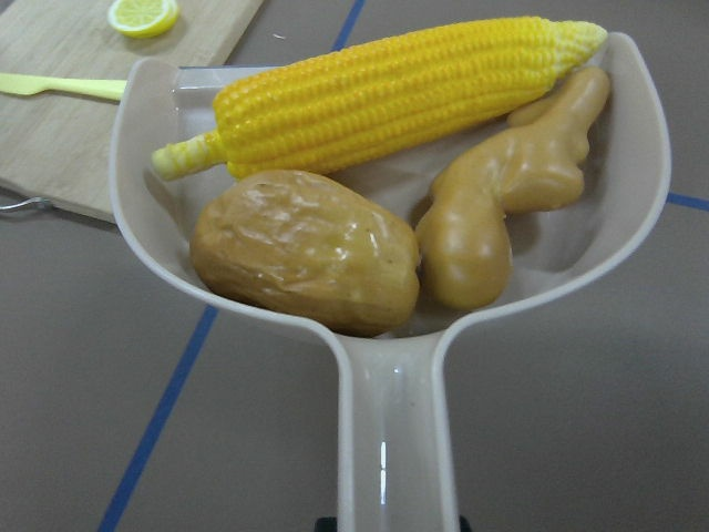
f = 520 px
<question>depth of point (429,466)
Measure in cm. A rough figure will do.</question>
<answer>14 cm</answer>
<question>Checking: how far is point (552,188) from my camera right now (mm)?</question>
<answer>202 mm</answer>
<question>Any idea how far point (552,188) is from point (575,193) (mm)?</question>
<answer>10 mm</answer>
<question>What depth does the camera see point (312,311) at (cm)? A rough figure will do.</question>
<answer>18 cm</answer>
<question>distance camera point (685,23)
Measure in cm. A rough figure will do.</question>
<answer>50 cm</answer>
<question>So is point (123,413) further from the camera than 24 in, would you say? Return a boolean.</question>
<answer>false</answer>
